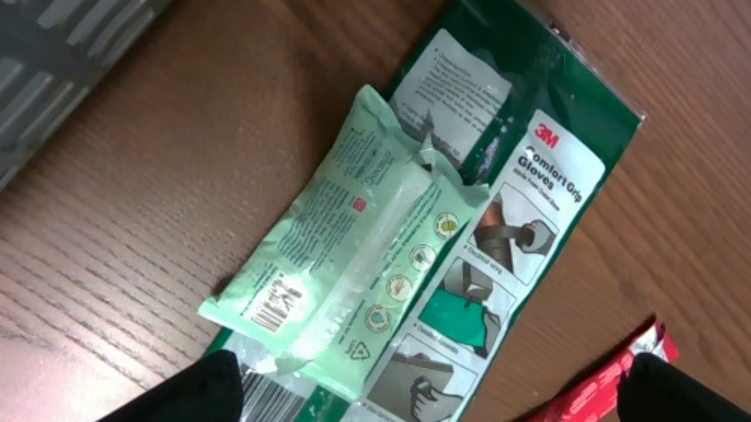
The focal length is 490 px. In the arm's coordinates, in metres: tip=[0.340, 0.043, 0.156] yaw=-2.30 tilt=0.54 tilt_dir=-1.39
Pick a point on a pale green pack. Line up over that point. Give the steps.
Pale green pack: at (320, 293)
Where the gripper would land: (324, 271)
Offset right in the picture ≈ -0.002 m
Offset up in the picture ≈ -0.010 m
Picture right, in the arm's axes = (cos(yaw), sin(yaw)) = (cos(-2.30), sin(-2.30)) = (-0.666, -0.746)
Picture up, in the arm's axes = (-sin(yaw), cos(yaw)) = (0.746, -0.666)
Move = offset right × picture right + offset up × picture up = -0.002 × (-0.666, -0.746) + (-0.010) × (0.746, -0.666) = (-0.006, 0.008) m
New position = tip + move = (0.340, 0.043) + (-0.006, 0.008) = (0.334, 0.051) m
Distance to move = √((-0.006)² + 0.008²) = 0.010 m
Lined up before the move (within 0.02 m)? 0.010 < 0.02, so yes
